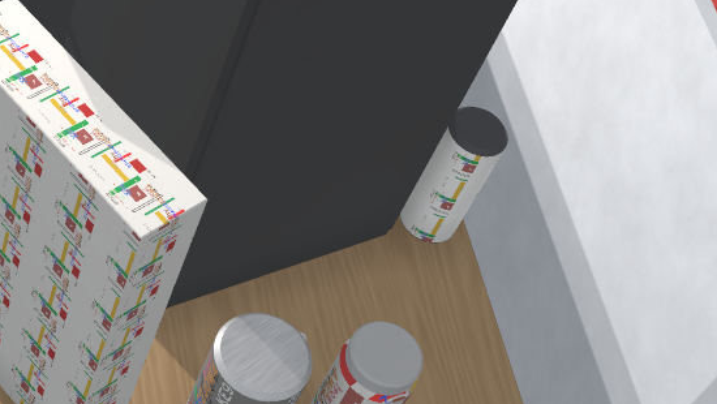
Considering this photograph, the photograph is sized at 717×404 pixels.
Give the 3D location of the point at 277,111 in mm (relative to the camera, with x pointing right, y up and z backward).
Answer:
(-57, 63, -1082)

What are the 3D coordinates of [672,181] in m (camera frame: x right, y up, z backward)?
(0.317, 0.020, -1.567)

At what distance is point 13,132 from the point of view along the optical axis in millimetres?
972

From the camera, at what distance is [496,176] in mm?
1925

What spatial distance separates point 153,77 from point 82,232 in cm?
16.7

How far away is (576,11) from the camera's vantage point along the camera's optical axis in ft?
5.706

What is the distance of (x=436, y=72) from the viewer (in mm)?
1162

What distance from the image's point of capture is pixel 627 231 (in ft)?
5.395

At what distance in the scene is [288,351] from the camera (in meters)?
1.123

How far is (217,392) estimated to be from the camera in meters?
1.112

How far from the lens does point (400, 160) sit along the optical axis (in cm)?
125.5
